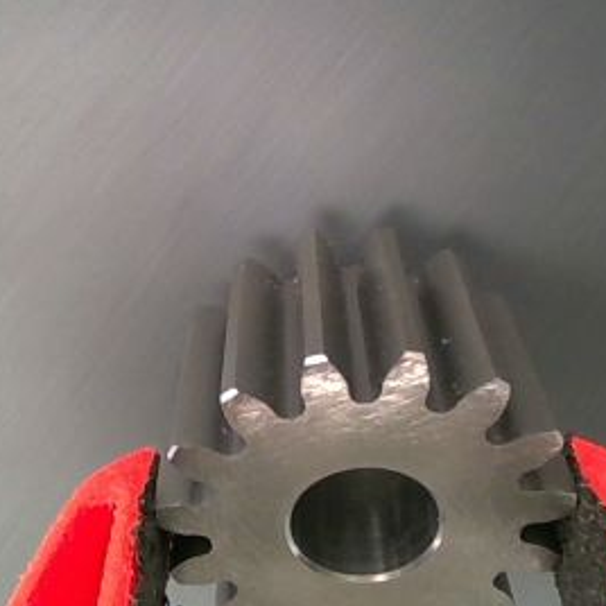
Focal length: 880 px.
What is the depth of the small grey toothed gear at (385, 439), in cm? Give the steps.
Physical span ≈ 3.8 cm
Edge pixels: (163, 475), (547, 413)
Apparent span = √((547 − 163)² + (475 − 413)²) = 389 px
Distance from the camera = focal length × physical span / apparent span = 880 × 3.8 / 389 = 8.6 cm
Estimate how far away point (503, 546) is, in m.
0.087
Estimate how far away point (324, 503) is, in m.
0.094
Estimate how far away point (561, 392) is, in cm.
12.0
